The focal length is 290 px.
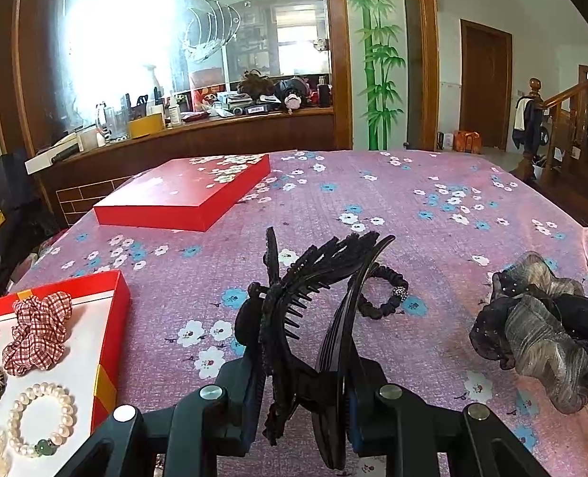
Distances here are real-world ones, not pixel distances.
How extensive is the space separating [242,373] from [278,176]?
0.450 meters

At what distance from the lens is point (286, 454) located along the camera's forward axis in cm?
12.6

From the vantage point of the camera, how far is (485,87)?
331.4 cm

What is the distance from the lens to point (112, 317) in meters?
0.192

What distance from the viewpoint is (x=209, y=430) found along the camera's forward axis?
0.208 ft

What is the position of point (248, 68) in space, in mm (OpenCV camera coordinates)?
(-143, -530, 792)

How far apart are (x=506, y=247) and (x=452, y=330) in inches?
6.62

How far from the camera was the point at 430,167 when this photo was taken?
52.9cm

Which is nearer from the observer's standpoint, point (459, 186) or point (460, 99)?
point (459, 186)

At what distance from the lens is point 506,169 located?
291.7 centimetres

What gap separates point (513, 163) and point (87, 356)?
448.2 cm

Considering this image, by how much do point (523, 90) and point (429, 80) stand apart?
14.746 ft

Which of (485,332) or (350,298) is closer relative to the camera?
(350,298)

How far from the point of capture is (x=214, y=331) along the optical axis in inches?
8.36

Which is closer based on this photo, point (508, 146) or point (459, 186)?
point (459, 186)

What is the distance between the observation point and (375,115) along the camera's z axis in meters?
0.858

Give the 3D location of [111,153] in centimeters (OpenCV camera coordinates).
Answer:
(-56.6, -27.4, 75.5)

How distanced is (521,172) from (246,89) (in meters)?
2.879

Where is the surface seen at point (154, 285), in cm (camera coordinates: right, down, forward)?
(-14.0, 4.5, 26.7)

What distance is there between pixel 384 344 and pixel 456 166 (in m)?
0.500

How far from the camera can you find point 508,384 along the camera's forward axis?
13.9 centimetres

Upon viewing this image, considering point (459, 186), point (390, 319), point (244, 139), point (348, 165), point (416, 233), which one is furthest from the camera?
point (244, 139)

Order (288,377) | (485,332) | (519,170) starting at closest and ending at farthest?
(288,377)
(485,332)
(519,170)
